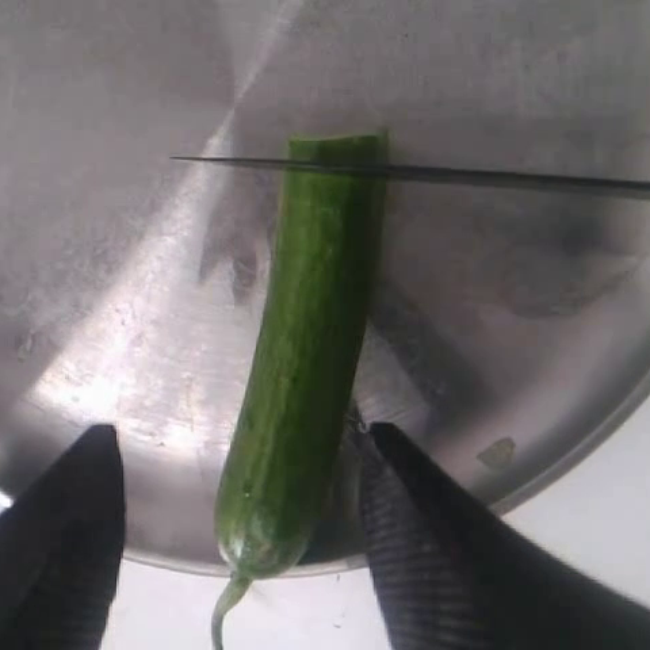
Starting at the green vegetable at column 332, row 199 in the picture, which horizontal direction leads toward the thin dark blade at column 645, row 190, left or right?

Right.

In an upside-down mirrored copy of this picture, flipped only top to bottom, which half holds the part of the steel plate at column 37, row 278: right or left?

Left.

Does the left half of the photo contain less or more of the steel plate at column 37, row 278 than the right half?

More.

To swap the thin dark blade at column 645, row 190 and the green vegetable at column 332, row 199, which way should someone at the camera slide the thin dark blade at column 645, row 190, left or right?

Left.

